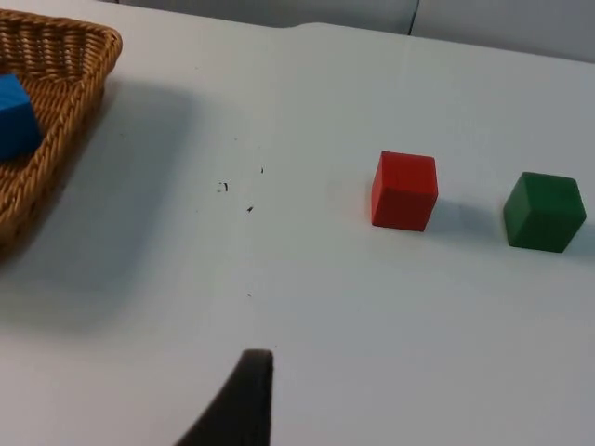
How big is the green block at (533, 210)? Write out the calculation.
Real span ~ 7.5 cm
Edge pixels: (504, 206), (585, 218)
Span in pixels = sqrt((585 - 504)**2 + (218 - 206)**2) = 82 px
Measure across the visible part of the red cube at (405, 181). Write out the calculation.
Real span ~ 6.8 cm
Edge pixels: (400, 229), (409, 154)
Span in pixels = sqrt((409 - 400)**2 + (229 - 154)**2) = 76 px
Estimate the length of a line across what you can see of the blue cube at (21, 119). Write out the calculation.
Real span ~ 6.1 cm
Edge pixels: (21, 85), (21, 154)
Span in pixels = 154 - 85 = 69 px
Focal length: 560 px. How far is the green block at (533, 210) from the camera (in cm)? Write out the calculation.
Distance = focal length * real span / span in pixels = 560 * 7.5 / 82 = 51.2 cm
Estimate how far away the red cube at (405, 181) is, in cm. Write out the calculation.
Distance = focal length * real span / span in pixels = 560 * 6.8 / 76 = 50.1 cm
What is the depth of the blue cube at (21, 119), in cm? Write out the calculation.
Distance = focal length * real span / span in pixels = 560 * 6.1 / 69 = 49.5 cm
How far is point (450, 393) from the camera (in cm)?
41.9
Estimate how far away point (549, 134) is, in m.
0.637
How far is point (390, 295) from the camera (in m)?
0.473
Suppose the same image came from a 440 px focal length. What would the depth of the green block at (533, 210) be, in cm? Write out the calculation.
Distance = focal length * real span / span in pixels = 440 * 7.5 / 82 = 40.2 cm
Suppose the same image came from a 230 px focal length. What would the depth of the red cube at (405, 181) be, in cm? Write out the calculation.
Distance = focal length * real span / span in pixels = 230 * 6.8 / 76 = 20.6 cm
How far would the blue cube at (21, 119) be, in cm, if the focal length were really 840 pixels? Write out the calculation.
Distance = focal length * real span / span in pixels = 840 * 6.1 / 69 = 74.3 cm
